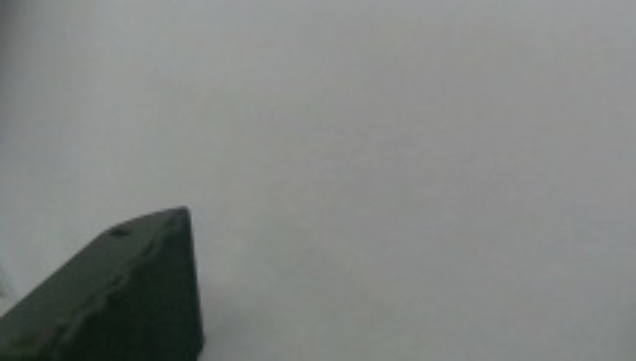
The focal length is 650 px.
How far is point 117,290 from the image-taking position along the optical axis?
7.2 centimetres

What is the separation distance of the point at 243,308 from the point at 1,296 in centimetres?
3.5

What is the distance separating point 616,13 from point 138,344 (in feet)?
0.36

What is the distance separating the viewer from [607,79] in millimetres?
121

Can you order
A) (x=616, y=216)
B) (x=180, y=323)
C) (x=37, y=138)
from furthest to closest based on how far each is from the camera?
(x=37, y=138), (x=616, y=216), (x=180, y=323)

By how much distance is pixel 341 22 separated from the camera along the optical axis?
135 millimetres

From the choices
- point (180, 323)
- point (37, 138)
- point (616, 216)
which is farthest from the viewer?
point (37, 138)

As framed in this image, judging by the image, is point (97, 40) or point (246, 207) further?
point (97, 40)

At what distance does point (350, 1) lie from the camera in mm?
137

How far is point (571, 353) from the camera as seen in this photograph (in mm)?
96

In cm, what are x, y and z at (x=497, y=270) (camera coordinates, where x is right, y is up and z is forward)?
(3.0, -1.5, 10.4)

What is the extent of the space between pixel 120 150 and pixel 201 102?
0.67 inches

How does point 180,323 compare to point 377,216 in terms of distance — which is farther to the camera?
point 377,216

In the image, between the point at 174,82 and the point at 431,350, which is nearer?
the point at 431,350

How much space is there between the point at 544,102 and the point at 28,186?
0.312 ft

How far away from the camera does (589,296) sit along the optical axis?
10.0 centimetres

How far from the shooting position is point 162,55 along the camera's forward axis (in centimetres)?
13.5

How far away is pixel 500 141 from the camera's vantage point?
116 mm

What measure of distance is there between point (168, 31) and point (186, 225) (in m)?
0.06

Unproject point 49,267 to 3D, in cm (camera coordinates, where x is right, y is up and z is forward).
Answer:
(-4.3, -1.4, 11.2)

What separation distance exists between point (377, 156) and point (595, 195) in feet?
0.13

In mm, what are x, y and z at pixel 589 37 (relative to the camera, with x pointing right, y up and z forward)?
(55, 29, 126)

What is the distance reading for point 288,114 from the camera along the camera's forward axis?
0.12 m
